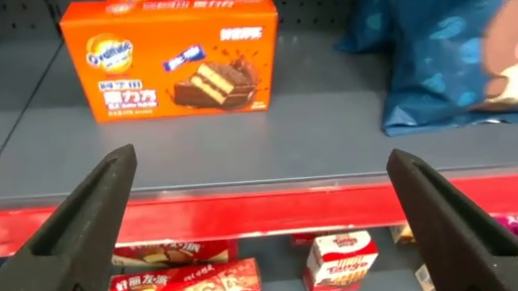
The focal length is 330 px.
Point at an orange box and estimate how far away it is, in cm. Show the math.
Pixel: (172, 56)
Edges: (74, 62), (274, 55)
Apparent span = sqrt((274 - 74)^2 + (62 - 55)^2) = 200 px
True span ≈ 17.8 cm
Depth = focal length * true span / apparent span = 330 * 17.8 / 200 = 29.4 cm
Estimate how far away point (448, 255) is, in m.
0.087
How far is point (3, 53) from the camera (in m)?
0.430
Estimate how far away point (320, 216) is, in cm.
29.2
